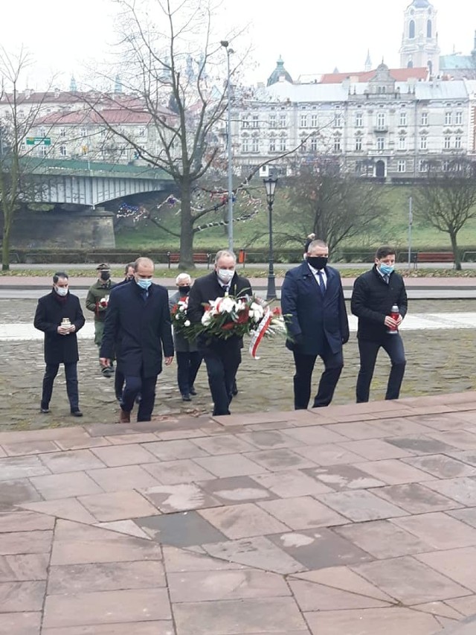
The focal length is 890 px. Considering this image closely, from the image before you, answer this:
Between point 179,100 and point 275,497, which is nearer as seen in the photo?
point 275,497

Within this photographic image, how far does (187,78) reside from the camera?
39844 millimetres

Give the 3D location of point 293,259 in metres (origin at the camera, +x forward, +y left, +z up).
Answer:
(49.81, -3.11, 3.26)

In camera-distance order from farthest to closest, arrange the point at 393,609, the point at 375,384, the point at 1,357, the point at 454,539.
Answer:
1. the point at 1,357
2. the point at 375,384
3. the point at 454,539
4. the point at 393,609

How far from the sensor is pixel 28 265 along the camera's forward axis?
50.3 metres

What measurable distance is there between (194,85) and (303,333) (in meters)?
33.4

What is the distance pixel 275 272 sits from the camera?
129ft

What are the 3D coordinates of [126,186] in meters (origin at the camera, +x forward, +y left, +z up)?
(70.56, 8.84, 10.41)

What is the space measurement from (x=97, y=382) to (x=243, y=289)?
12.2ft

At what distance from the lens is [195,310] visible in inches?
333

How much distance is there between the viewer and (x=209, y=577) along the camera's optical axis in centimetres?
464

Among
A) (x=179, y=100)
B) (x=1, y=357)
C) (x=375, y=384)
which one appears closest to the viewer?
(x=375, y=384)

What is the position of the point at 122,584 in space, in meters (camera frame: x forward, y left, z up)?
(4.54, 0.59, -1.37)

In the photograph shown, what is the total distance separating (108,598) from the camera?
4371 mm

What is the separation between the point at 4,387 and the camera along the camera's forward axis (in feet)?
36.6

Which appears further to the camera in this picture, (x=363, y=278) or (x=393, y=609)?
(x=363, y=278)

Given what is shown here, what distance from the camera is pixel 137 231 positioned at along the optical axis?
76812mm

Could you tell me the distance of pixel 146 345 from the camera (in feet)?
26.8

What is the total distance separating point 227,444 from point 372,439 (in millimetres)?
1231

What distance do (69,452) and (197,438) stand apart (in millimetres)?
1089

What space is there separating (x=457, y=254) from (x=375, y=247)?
13515mm

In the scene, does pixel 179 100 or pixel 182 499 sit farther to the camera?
pixel 179 100

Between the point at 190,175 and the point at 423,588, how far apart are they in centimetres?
3579
